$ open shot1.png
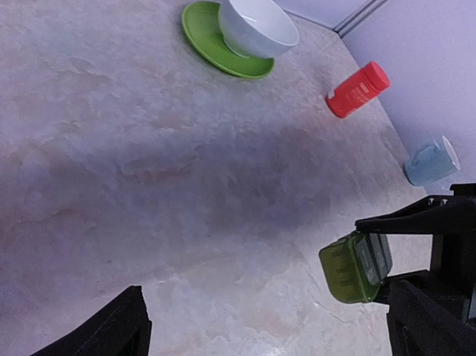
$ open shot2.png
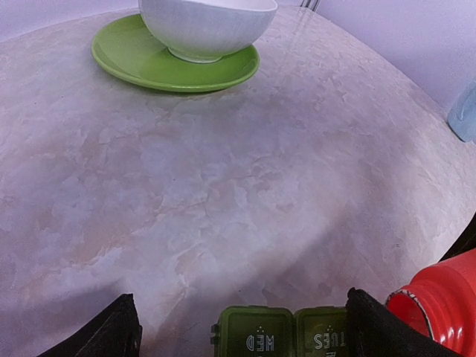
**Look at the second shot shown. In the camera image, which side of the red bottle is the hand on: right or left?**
Left.

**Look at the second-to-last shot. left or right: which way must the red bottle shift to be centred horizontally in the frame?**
Left.

